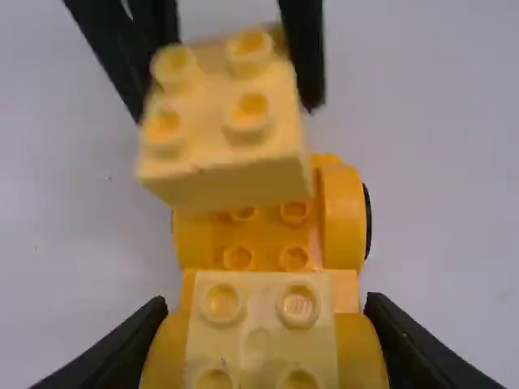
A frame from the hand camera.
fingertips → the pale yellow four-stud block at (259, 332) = 1 inch
